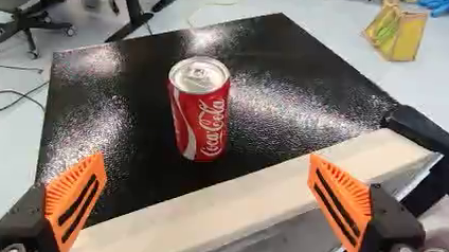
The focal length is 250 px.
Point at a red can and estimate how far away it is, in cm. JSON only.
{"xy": [199, 110], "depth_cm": 23.0}
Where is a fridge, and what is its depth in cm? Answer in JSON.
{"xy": [141, 75], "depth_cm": 39.8}
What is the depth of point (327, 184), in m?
0.15
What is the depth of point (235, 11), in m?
2.46
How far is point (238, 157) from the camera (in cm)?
28.9
